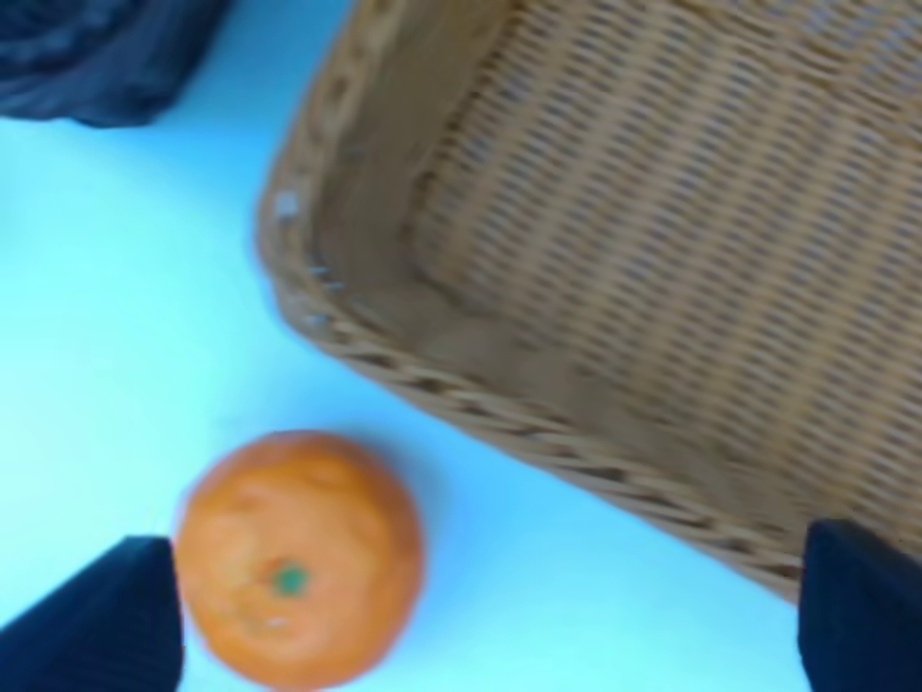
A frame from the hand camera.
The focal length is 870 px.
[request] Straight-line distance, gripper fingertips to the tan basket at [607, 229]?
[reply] The fingertips are 0.183 metres from the tan basket at [607, 229].
